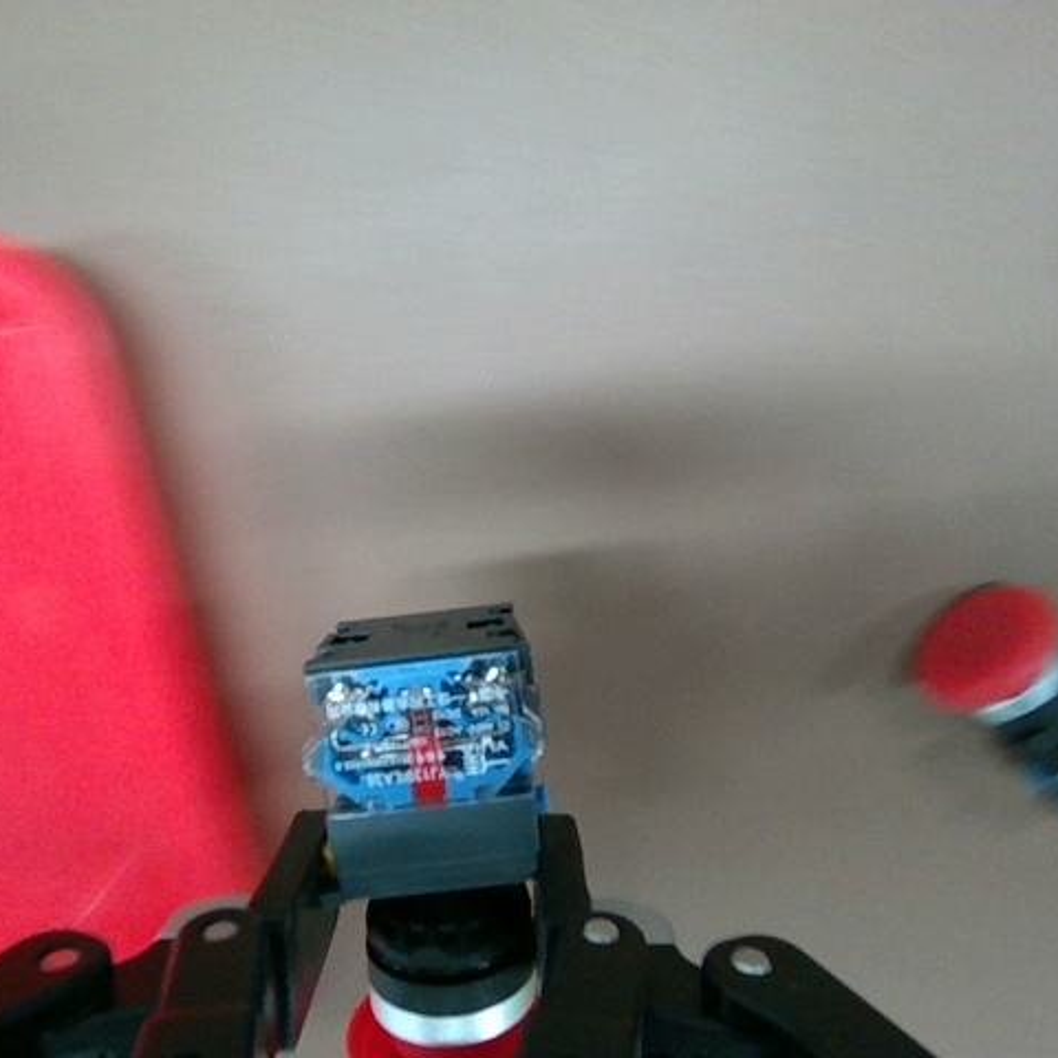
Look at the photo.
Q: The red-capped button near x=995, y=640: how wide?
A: ~1.1 in.
